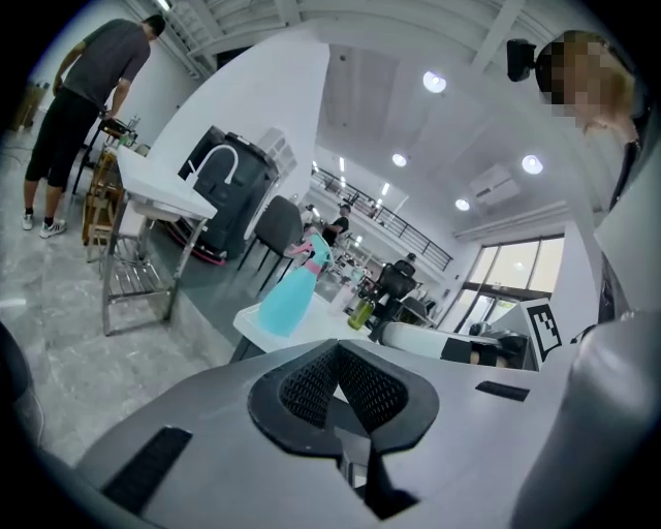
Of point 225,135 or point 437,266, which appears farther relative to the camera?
point 437,266

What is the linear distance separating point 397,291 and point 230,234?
77.58 inches

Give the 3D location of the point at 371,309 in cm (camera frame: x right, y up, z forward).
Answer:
(13.5, -16.8, 55.7)

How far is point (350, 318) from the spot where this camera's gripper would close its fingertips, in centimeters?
47.8

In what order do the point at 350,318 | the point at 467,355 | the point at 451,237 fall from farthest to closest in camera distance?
1. the point at 451,237
2. the point at 350,318
3. the point at 467,355

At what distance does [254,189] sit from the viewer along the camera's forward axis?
1.141m

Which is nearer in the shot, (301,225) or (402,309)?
(301,225)

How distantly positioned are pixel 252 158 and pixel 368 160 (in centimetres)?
646.6

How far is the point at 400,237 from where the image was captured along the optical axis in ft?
19.807

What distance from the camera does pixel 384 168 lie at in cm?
585.7

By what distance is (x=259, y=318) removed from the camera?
0.251 metres

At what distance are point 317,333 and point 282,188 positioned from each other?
11.963 feet

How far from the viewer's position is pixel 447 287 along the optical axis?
526.6 centimetres

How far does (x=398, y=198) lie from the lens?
628.6 cm

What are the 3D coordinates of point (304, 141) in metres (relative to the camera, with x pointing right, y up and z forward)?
(-0.668, 2.697, 2.868)

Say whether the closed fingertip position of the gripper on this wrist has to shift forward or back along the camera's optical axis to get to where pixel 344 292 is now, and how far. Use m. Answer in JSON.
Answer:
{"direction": "forward", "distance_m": 0.434}

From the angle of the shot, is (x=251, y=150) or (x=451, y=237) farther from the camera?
(x=451, y=237)

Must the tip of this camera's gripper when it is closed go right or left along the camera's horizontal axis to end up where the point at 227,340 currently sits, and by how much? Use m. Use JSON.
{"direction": "left", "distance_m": 0.547}

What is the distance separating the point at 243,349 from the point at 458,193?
742.3cm

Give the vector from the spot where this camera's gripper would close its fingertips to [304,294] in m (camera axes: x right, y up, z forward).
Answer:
(-0.063, -0.003, 0.167)

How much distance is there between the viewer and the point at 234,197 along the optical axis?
41.49 inches

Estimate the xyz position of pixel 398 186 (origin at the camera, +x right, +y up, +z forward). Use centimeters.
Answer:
(273.7, 335.8, 607.7)

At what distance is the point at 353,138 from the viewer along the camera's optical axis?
5.533 metres

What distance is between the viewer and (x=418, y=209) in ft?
19.719

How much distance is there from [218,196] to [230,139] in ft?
1.575

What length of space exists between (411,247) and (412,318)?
479.5cm

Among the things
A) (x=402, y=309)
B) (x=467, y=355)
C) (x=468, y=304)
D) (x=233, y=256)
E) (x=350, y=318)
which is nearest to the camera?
(x=467, y=355)
